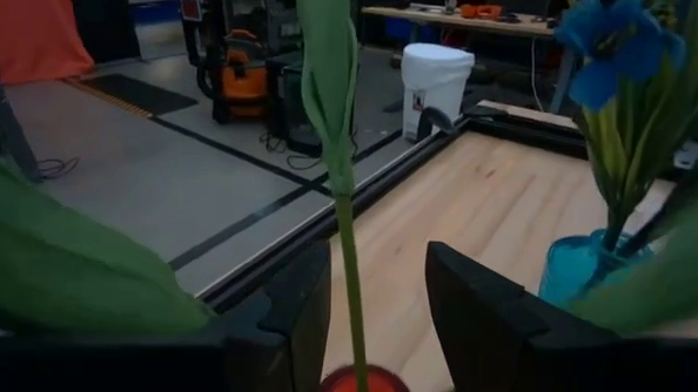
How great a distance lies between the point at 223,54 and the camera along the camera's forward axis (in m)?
2.716

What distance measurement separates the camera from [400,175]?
493mm

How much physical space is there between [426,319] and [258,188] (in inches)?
73.16

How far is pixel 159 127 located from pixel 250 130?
67.7 cm

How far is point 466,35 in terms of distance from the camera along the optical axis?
3047mm

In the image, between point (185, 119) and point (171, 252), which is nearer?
point (171, 252)

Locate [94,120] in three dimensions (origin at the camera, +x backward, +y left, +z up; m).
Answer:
(-2.821, 1.905, 0.568)

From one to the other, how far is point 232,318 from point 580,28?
5.31 inches

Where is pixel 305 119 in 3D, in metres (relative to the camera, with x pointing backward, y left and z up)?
(-2.416, 0.280, 0.489)

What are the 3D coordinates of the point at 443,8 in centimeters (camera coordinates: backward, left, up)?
(-289.9, -72.5, 143.8)

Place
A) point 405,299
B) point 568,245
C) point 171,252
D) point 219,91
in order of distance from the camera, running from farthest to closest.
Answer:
point 219,91
point 171,252
point 405,299
point 568,245

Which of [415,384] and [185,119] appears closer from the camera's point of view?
[415,384]

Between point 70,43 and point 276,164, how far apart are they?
2796mm

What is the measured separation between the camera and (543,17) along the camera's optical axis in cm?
275.0

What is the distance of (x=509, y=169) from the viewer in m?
0.526

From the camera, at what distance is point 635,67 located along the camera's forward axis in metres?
0.124

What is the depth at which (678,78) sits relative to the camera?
5.65 inches

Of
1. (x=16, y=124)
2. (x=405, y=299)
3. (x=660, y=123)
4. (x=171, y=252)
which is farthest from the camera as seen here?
(x=16, y=124)

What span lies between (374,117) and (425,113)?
2.432m

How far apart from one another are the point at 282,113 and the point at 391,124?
0.856 meters

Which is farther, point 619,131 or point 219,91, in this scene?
point 219,91

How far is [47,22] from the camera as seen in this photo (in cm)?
334.8

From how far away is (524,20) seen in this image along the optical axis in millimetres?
2532
